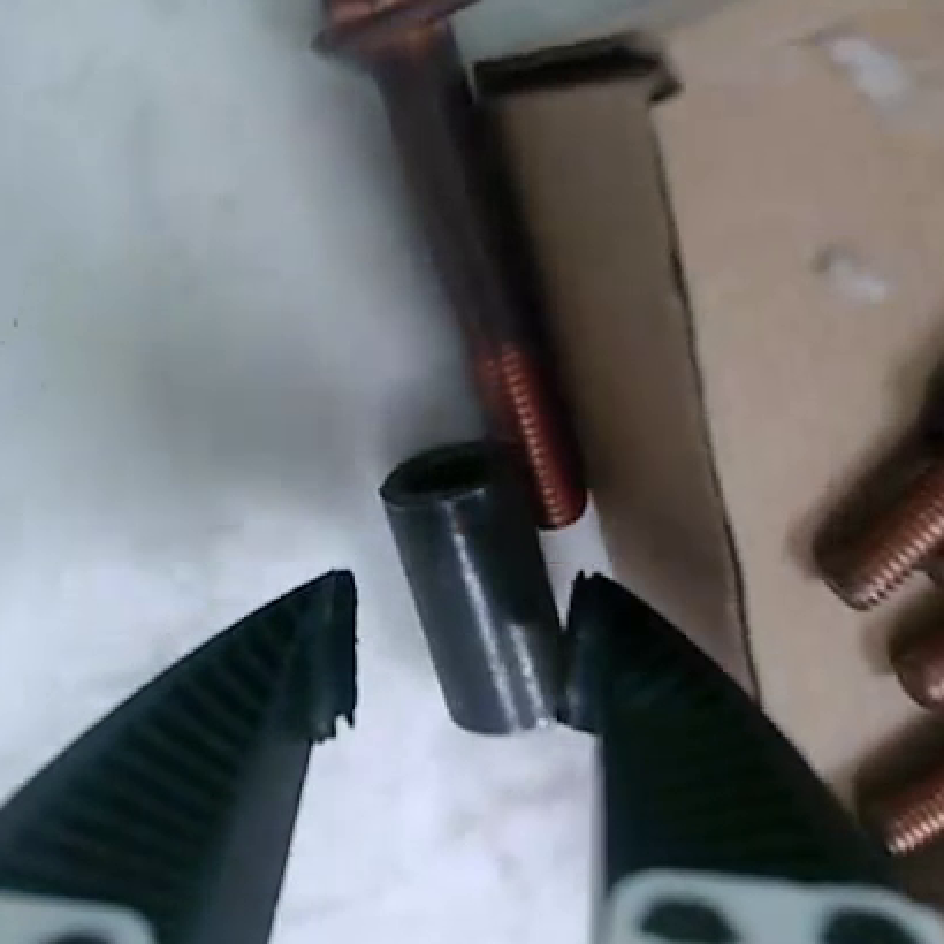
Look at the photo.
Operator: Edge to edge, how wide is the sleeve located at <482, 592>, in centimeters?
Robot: About 1.7 cm, judging by the image.
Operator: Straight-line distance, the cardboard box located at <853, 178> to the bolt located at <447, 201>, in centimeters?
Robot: Estimated: 5.9 cm.
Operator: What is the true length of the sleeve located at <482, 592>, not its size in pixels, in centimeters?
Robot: Maybe 3.8 cm.
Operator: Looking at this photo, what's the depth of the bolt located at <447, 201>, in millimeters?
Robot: Around 121 mm.
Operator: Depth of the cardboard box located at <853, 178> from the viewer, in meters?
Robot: I'd say 0.141 m.
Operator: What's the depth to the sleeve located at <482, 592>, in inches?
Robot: Approximately 5.0 in.
